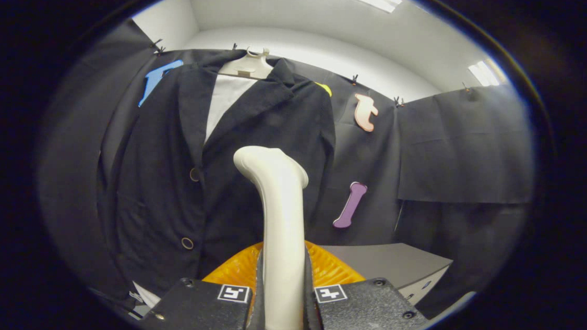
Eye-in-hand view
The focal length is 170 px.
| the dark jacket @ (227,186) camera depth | 24.2 cm. |
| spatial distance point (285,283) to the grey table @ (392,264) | 48.2 cm. |
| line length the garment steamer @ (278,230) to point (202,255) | 19.8 cm. |
